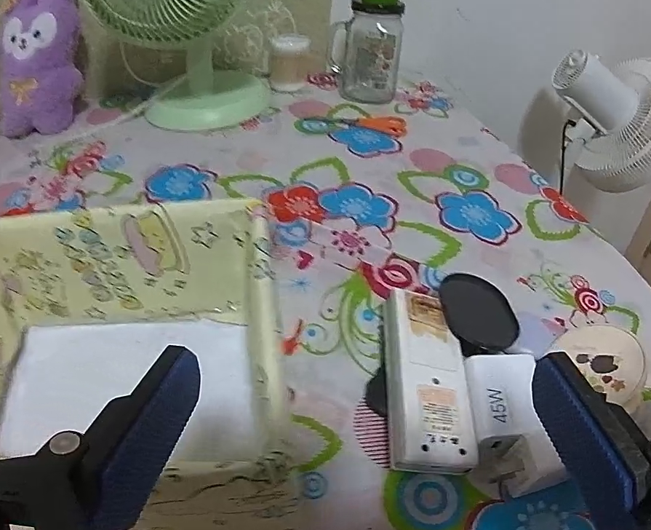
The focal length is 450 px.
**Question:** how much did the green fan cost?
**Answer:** i can't tell what the fan cost from a photo.

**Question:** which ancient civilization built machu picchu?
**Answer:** the inca

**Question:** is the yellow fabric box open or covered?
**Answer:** it's open at the top, so you can see the white bottom inside.

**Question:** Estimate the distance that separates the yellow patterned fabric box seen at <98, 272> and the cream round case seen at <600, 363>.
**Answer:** 12 in

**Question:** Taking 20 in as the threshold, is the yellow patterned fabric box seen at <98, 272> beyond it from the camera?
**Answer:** No

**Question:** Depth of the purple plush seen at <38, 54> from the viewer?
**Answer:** 17 in

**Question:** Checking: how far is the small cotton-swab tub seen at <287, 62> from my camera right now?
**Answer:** 23 in

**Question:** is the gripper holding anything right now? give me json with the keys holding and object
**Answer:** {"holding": false, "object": null}

